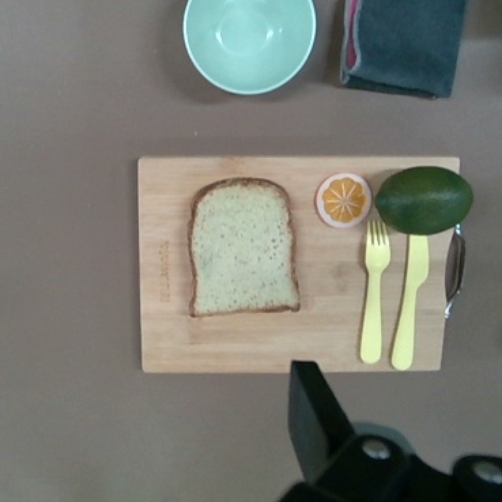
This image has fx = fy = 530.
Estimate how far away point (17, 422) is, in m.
0.607
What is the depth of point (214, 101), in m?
0.543
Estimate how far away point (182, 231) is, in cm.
55.4
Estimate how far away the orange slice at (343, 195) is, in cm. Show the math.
True size ≈ 5.7 cm
Endpoints: (343, 173), (343, 227)
Apparent size = 227 - 173 = 54 px
Depth = focal length * true size / apparent size = 530 * 5.7 / 54 = 55.9 cm
